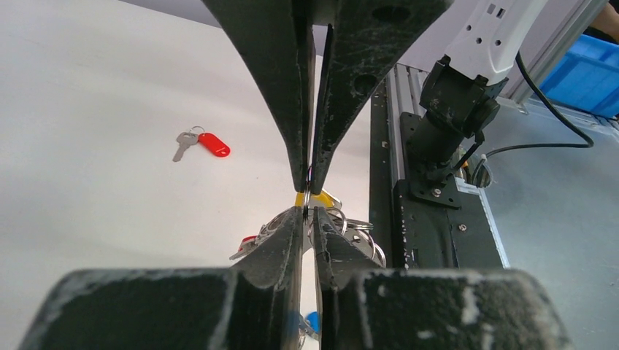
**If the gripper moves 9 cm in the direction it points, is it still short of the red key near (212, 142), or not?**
Yes.

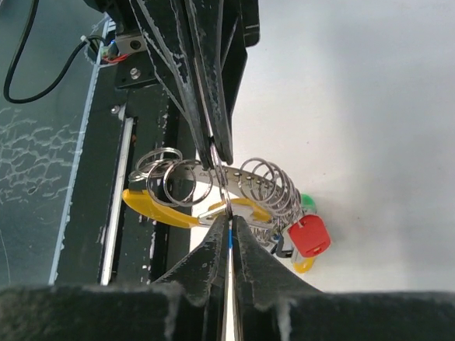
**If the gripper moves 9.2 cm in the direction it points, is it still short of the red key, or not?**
No.

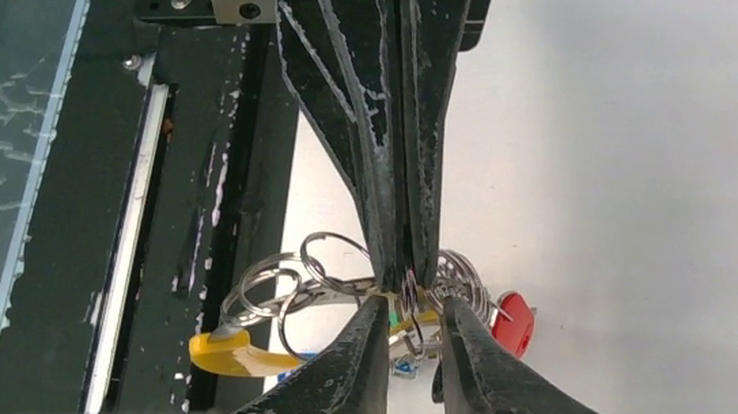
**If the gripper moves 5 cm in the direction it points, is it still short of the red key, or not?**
Yes.

